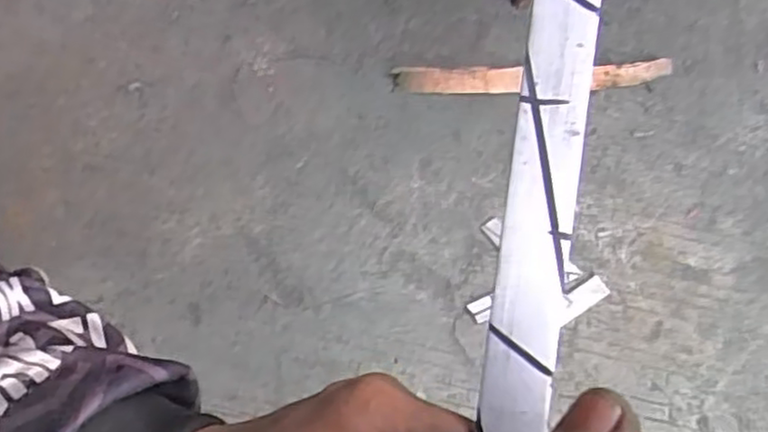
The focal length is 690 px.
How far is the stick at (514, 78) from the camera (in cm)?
86.7
